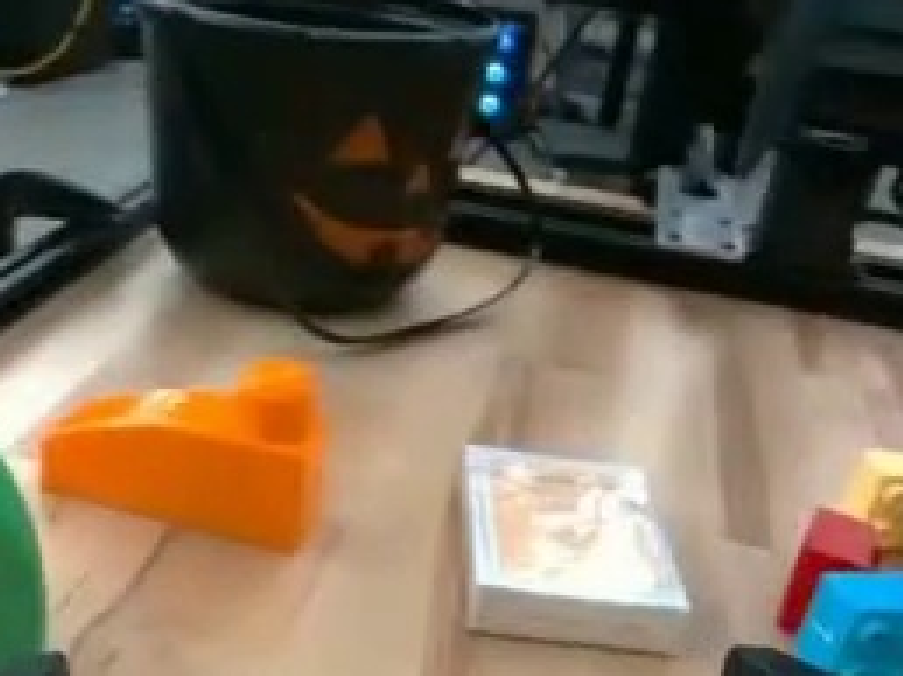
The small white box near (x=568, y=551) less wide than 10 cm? Yes
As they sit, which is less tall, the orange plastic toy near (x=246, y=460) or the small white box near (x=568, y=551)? It's the small white box.
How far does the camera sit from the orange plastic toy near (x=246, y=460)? The depth is 36.6 cm.
